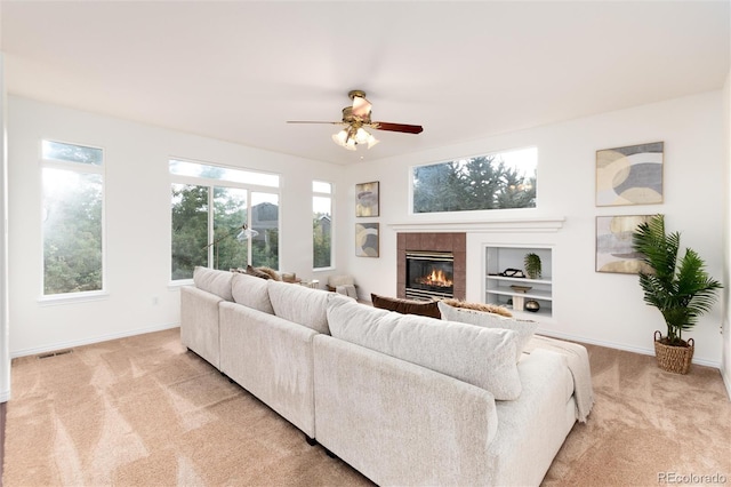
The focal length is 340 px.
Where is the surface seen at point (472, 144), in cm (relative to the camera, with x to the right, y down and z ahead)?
(159, -147, 508)

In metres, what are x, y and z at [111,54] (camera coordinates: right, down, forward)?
(-2.00, -1.49, 2.68)

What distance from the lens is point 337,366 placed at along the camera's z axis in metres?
1.81

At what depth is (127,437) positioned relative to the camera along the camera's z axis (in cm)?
215

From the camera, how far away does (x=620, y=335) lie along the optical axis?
3852 mm

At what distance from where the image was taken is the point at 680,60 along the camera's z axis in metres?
2.74

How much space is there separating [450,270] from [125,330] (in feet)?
14.9

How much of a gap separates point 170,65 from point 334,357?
2744mm

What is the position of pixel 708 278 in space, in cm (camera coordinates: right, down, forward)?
(340, 35, 338)

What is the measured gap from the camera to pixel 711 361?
3.35 meters

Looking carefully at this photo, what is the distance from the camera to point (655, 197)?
361cm

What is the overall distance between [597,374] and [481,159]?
3174 millimetres

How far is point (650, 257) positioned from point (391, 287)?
3.71 m

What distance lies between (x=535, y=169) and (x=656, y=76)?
1647 millimetres

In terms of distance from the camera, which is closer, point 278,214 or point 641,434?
point 641,434

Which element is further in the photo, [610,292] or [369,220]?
[369,220]

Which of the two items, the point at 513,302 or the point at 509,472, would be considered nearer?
the point at 509,472

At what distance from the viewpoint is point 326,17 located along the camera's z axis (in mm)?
2229

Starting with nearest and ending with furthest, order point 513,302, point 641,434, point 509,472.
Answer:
1. point 509,472
2. point 641,434
3. point 513,302

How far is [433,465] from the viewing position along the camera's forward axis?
4.68 feet

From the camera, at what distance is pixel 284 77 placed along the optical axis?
9.94 ft

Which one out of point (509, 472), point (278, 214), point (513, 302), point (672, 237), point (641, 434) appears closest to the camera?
point (509, 472)

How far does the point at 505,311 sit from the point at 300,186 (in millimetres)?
4708
